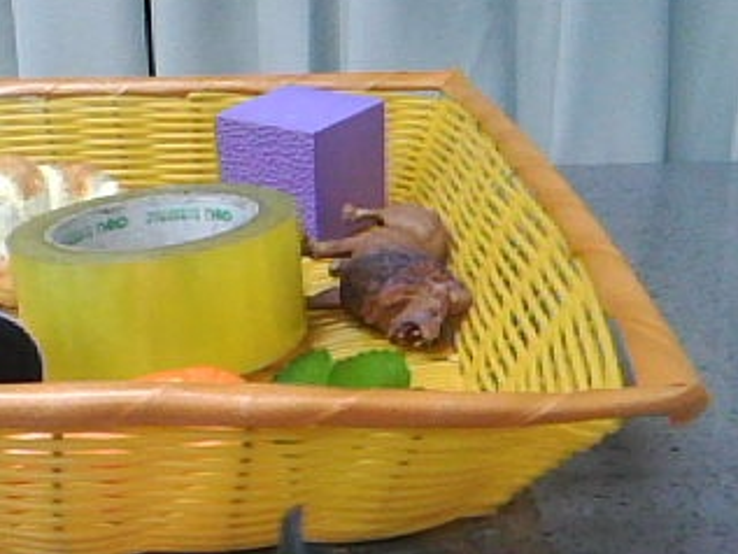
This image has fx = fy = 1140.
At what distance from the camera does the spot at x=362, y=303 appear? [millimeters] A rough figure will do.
451 mm

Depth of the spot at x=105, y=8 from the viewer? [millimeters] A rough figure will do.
727 mm

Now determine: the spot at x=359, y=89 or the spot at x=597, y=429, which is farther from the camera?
the spot at x=359, y=89

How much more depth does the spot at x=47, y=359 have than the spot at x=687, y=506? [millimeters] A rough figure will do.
57 mm

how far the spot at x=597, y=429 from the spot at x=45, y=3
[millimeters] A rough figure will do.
559 mm

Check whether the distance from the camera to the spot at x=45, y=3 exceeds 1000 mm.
no

